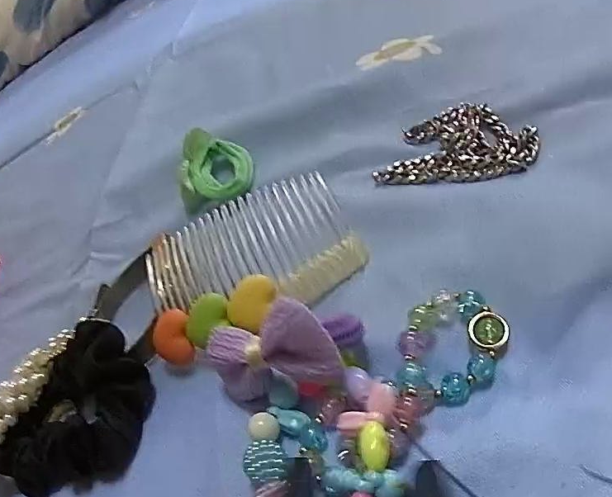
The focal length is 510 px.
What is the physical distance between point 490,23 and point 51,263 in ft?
0.967

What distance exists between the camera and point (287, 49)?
13.31 inches

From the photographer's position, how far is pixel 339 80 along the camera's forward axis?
278 millimetres

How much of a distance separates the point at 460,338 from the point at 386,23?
246 millimetres

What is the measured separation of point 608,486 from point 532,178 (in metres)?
0.118

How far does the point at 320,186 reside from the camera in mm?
196

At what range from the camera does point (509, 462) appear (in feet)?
0.361

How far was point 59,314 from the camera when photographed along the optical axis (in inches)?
9.59

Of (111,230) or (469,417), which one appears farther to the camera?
(111,230)

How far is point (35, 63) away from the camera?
2.632ft

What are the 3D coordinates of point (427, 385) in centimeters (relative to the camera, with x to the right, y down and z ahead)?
(3.3, 3.7, 13.3)

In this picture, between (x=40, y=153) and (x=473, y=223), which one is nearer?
(x=473, y=223)

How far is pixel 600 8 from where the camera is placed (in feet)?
0.814

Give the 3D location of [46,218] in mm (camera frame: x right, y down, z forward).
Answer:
(-183, -28, 329)

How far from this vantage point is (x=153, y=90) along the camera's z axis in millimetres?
390

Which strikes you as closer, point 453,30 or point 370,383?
point 370,383

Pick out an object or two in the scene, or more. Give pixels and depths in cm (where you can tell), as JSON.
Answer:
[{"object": "colourful bead bracelet", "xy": [348, 479]}, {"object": "clear comb", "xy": [249, 247]}, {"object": "purple bow clip", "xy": [269, 349], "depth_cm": 13.8}, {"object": "silver chain", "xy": [468, 153]}]
